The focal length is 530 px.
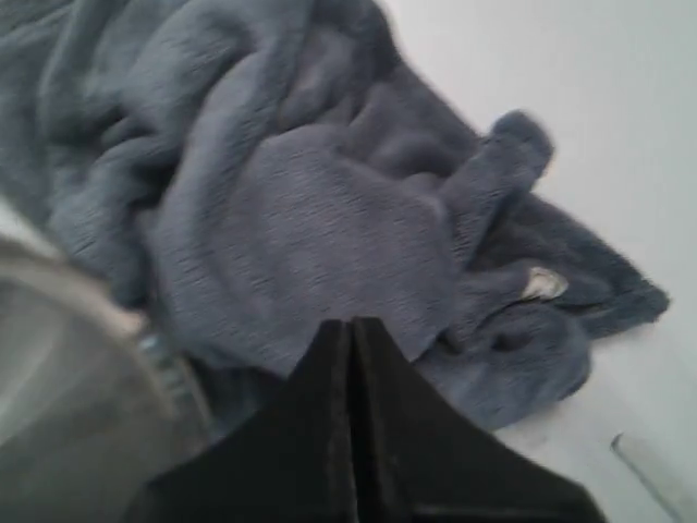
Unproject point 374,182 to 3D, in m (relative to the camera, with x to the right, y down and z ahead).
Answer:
(0.012, -0.023, 0.229)

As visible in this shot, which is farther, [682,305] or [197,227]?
[682,305]

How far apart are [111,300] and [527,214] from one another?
228 millimetres

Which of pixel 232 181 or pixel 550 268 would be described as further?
pixel 550 268

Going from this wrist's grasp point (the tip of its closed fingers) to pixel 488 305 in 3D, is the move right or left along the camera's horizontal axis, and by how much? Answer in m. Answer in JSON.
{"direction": "right", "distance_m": 0.069}

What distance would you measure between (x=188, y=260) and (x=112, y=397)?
10.8 cm

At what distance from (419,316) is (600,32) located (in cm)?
24.9

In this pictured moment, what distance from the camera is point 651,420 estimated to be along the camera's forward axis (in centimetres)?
32.8

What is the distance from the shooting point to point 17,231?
25.8 cm

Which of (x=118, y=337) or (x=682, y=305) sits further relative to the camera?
(x=682, y=305)

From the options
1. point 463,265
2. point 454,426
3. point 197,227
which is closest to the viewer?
point 454,426

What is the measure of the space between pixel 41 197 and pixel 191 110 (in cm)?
9.4

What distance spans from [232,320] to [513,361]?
0.141 meters

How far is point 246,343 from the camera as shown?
0.202 meters

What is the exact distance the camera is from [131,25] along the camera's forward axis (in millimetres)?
263

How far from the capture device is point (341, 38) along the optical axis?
0.828ft

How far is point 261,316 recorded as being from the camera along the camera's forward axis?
20.5cm

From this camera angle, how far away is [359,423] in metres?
0.096

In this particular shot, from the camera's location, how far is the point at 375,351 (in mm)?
98

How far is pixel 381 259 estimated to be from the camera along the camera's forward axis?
222 millimetres

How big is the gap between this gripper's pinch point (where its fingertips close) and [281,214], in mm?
109

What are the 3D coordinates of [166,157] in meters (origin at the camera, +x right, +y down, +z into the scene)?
(-0.078, -0.035, 0.234)

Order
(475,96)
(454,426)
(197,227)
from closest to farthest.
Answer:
(454,426) → (197,227) → (475,96)

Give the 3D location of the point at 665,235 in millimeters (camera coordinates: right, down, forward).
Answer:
(202, -1, 343)

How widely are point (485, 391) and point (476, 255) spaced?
8.2 cm

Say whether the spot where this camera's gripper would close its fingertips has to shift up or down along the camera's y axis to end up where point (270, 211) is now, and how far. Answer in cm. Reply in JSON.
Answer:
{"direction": "up", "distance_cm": 4.2}

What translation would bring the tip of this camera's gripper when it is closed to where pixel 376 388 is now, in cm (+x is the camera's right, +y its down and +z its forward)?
(0.3, -0.8, -3.5)
